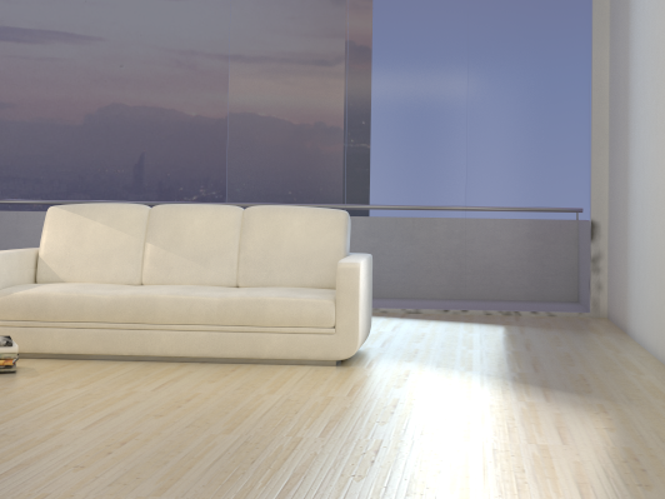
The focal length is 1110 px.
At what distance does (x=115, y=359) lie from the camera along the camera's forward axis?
6.18m

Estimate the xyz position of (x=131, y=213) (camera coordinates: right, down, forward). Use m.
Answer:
(-1.21, -0.22, 6.80)

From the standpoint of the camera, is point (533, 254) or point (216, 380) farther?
point (533, 254)

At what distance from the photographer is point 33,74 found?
45.1 ft

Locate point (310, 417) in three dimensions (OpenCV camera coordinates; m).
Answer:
(-0.09, 0.67, 4.57)

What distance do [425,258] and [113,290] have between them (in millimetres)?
3448

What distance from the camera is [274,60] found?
9182 mm

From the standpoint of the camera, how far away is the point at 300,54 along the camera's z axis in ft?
30.0

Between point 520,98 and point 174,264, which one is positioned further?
point 520,98

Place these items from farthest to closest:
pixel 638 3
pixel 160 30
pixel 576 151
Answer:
1. pixel 160 30
2. pixel 576 151
3. pixel 638 3

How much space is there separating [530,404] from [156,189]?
1043cm

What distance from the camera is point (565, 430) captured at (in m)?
4.31

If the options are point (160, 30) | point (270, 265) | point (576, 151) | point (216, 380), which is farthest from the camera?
point (160, 30)

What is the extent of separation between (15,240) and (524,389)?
6686 millimetres

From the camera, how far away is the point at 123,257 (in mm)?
6710

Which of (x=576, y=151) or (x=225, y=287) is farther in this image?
(x=576, y=151)

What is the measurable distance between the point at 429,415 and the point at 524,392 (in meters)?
0.79

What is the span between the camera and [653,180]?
6.57 metres

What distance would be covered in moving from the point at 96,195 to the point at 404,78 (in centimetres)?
638

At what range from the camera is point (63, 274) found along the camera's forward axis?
6737 mm

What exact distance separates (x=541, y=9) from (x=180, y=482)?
6.40 m

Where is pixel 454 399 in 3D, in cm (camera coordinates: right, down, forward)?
(55, 67, 500)

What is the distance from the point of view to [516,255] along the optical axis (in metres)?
8.98
